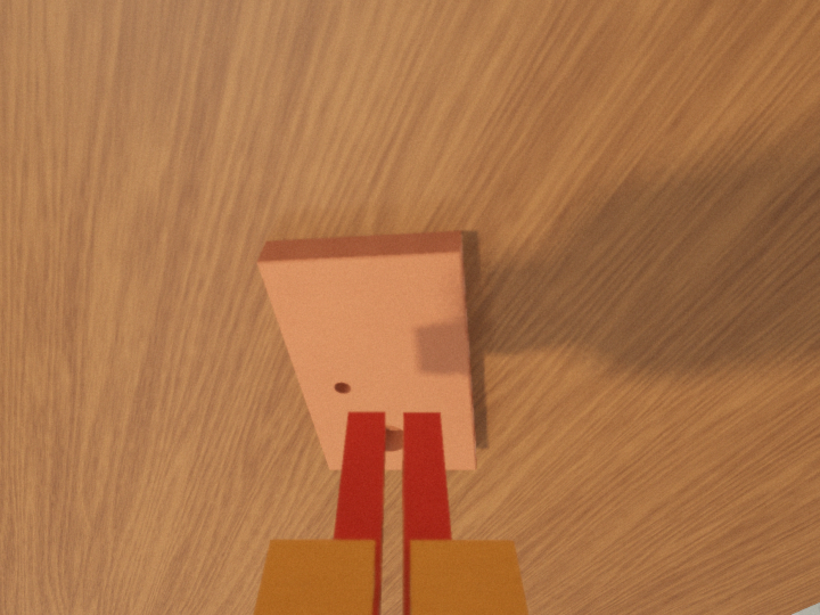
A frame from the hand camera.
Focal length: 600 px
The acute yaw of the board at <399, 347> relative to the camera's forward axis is 11°.
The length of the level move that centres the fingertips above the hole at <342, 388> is 26 mm.
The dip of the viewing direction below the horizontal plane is 48°.
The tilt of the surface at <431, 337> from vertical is 90°.
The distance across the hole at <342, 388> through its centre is 5 mm.
